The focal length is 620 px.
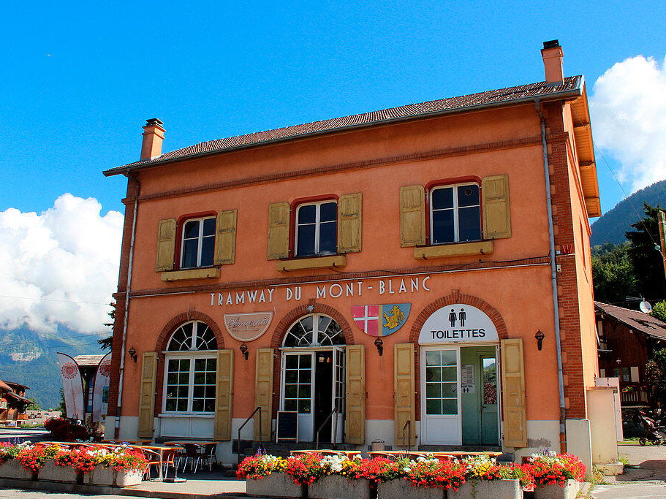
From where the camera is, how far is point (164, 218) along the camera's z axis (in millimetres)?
16691

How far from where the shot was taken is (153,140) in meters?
18.1

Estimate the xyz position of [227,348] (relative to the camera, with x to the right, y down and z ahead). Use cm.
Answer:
(-252, 236, 1487)

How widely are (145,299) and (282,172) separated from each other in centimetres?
495

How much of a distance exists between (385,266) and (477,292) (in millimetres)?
2078

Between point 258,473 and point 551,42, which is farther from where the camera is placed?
point 551,42

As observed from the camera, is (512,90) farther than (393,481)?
Yes

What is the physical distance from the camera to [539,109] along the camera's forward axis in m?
12.8

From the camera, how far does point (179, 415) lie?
49.4 ft

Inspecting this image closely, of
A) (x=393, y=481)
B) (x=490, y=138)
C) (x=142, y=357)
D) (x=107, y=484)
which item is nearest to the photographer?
(x=393, y=481)

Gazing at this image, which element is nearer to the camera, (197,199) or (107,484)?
(107,484)

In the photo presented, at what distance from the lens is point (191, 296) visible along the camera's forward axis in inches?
616

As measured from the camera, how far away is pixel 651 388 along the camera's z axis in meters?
25.5

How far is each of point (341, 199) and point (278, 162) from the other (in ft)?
7.00

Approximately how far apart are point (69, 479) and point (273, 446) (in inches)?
161

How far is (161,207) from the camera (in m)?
16.8

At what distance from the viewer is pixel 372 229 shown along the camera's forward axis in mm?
13994

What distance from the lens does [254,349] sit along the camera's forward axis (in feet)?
47.7

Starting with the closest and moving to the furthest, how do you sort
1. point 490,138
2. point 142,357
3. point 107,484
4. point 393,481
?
1. point 393,481
2. point 107,484
3. point 490,138
4. point 142,357

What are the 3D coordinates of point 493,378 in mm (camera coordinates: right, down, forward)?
(3242, 2610, 12648)

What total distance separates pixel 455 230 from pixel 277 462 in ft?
20.6

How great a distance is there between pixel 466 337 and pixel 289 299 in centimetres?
419

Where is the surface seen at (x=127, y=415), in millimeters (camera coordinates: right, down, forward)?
(-5176, 4179, 15627)
